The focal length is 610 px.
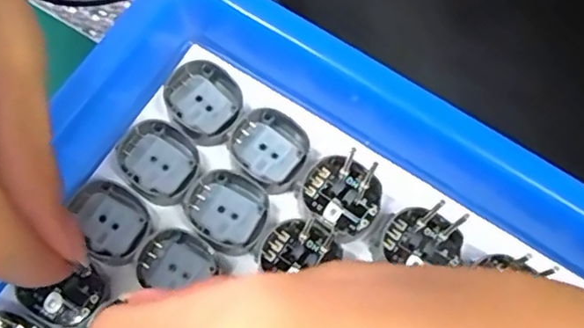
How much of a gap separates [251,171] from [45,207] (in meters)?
0.077

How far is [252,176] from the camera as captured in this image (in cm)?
21.4

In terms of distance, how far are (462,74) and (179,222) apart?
144 mm

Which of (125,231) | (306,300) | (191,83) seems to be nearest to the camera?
(306,300)

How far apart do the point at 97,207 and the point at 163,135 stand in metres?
0.035

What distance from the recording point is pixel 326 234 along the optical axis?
0.676ft

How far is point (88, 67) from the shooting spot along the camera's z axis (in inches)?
8.09

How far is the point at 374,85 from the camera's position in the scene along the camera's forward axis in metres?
0.231

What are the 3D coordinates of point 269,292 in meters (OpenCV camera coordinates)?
(-0.004, 0.023, 0.107)

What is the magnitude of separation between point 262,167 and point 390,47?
0.098 metres

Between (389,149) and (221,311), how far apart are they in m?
0.135

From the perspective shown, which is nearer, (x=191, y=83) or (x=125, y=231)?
(x=125, y=231)

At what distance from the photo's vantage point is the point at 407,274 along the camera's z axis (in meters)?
0.129

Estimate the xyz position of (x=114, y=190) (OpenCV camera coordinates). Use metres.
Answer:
(-0.062, 0.009, 0.208)

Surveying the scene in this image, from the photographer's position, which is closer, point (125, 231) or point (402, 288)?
point (402, 288)

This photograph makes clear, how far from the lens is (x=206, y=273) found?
0.200m

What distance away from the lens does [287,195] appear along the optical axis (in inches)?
8.62

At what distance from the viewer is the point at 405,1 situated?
263 millimetres

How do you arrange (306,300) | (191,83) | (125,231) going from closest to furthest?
1. (306,300)
2. (125,231)
3. (191,83)

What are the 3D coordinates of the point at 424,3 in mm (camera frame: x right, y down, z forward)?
(53, -65, 262)

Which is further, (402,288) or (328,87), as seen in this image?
(328,87)

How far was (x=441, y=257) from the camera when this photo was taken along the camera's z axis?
20.6cm

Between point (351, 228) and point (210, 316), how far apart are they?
0.108 metres
